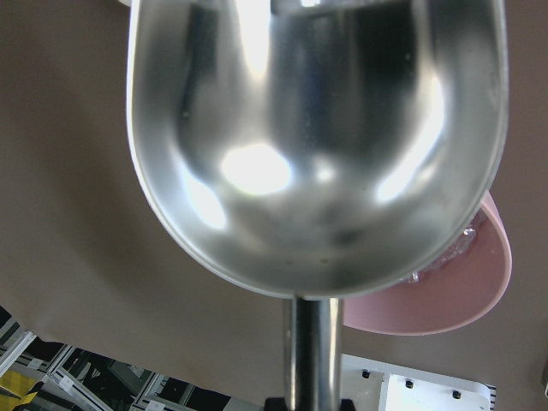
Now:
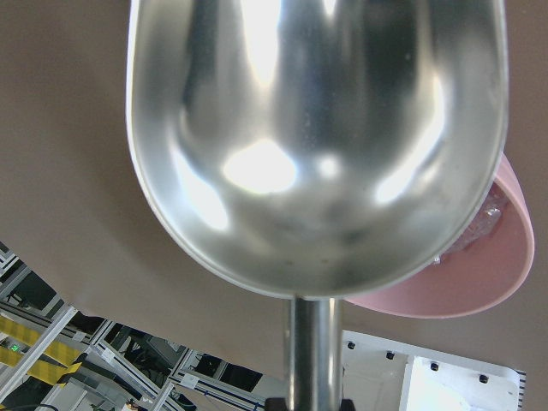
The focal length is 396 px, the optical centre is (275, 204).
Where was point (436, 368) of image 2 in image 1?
[410, 386]
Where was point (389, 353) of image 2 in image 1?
[364, 371]
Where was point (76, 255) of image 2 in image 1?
[38, 277]
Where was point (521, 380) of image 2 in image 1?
[491, 395]
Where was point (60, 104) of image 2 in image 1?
[30, 120]
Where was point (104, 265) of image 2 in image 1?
[69, 287]
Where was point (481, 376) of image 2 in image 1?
[454, 392]
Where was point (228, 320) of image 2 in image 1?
[199, 343]
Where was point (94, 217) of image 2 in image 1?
[60, 237]
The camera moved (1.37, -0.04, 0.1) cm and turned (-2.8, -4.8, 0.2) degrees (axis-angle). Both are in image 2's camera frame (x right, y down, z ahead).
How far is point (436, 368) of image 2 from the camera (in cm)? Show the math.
In image 1: (410, 386)
Lens distortion: small
With the camera's turn undone = (410, 386) rotated by (2.8, 4.8, -0.2) degrees = (445, 368)
Parallax in x = 445 - 436 = 9 px, too small to triangulate
Depth: about 52.9 cm
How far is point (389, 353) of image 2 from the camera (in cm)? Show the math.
In image 1: (364, 371)
Lens distortion: small
With the camera's turn undone = (364, 371) rotated by (2.8, 4.8, -0.2) degrees = (398, 352)
Parallax in x = 398 - 389 = 9 px, too small to triangulate
Depth: about 56.7 cm
